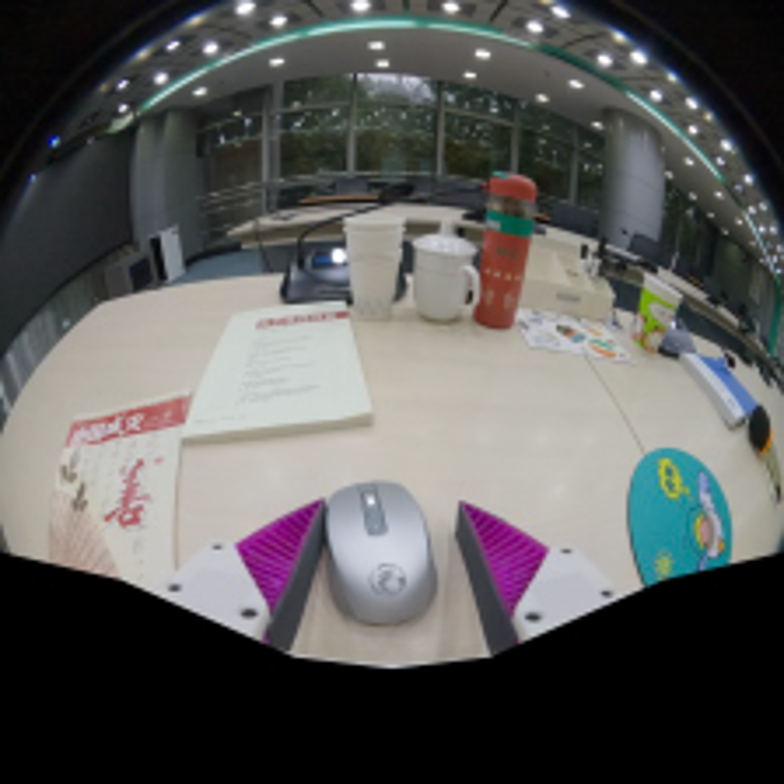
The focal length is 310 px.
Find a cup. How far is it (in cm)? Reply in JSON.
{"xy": [372, 243], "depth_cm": 34.5}
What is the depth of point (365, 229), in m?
0.333
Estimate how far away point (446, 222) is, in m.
0.360
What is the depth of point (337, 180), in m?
3.360
